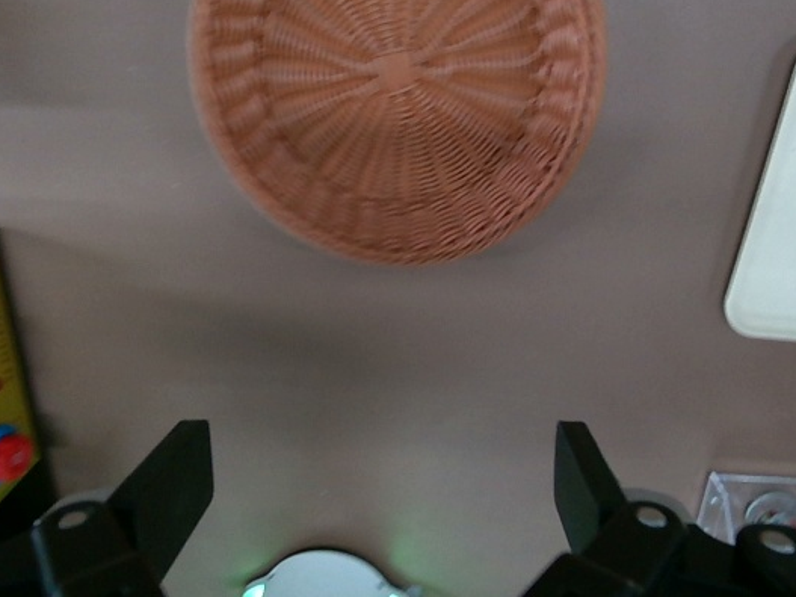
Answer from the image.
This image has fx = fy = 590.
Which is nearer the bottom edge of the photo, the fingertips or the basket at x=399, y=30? the fingertips
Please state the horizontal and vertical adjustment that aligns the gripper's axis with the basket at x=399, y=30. 10 millimetres left, then 163 millimetres up
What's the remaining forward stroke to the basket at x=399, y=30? 313 millimetres
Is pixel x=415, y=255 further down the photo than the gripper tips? no
